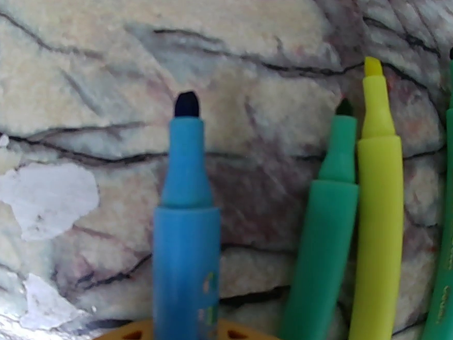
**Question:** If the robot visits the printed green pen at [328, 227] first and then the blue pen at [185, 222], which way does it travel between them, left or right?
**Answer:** left

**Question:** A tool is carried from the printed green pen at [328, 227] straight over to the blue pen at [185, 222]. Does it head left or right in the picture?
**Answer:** left

